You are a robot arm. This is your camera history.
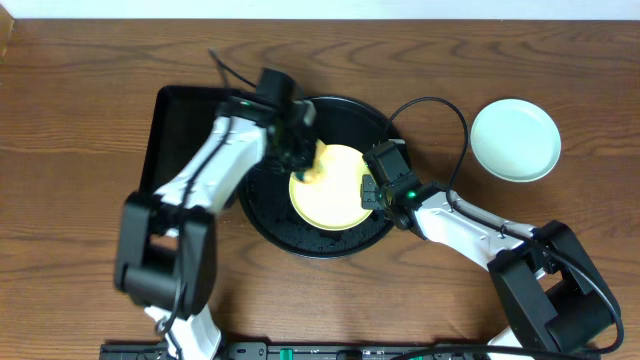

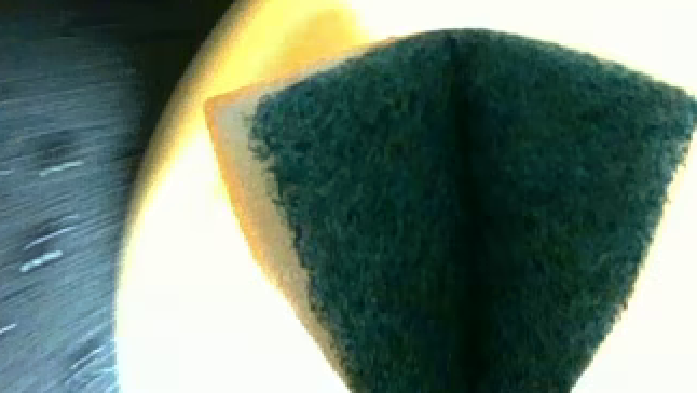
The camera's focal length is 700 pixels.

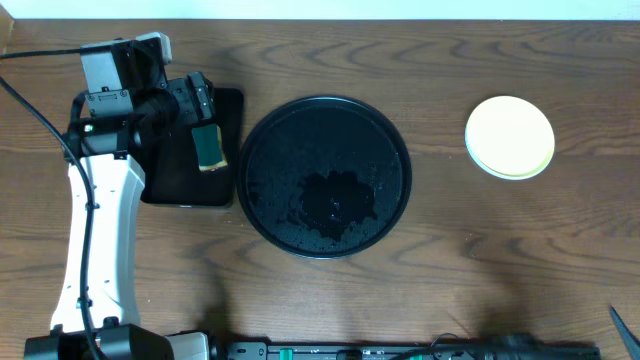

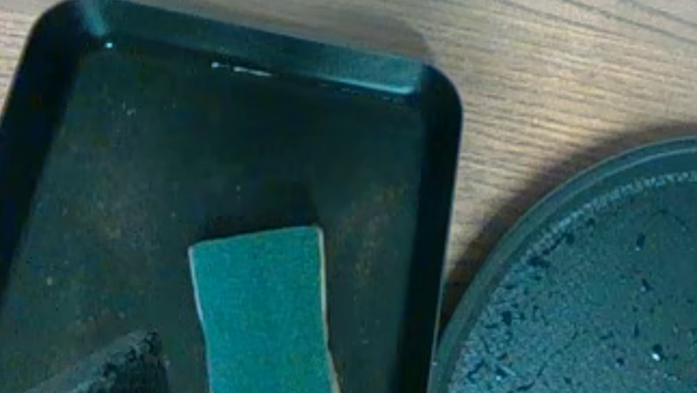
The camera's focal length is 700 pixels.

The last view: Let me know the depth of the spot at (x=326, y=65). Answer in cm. 34.9
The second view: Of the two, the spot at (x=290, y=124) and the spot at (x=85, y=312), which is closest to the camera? spot at (x=290, y=124)
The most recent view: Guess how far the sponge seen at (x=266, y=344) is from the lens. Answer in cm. 30.3
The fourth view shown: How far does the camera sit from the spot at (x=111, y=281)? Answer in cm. 32.9
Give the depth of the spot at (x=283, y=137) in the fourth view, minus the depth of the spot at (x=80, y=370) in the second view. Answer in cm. 19.6
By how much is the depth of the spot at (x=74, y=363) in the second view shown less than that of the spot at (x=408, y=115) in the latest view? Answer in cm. 20.6
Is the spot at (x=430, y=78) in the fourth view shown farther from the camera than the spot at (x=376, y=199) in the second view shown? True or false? True.
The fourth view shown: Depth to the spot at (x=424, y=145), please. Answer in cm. 35.8
